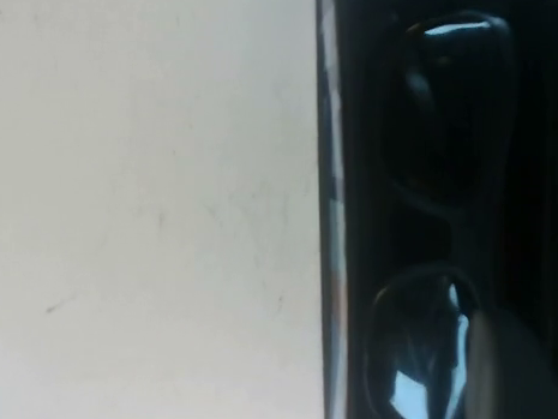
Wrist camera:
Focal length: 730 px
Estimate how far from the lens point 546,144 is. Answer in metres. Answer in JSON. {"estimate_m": 0.217}
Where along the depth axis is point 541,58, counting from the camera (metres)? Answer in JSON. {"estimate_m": 0.216}
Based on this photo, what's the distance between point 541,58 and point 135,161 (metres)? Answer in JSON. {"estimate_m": 0.130}
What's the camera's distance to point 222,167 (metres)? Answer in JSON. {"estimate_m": 0.240}
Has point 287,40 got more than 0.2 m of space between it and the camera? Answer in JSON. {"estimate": true}
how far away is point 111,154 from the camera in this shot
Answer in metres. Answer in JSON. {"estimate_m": 0.239}
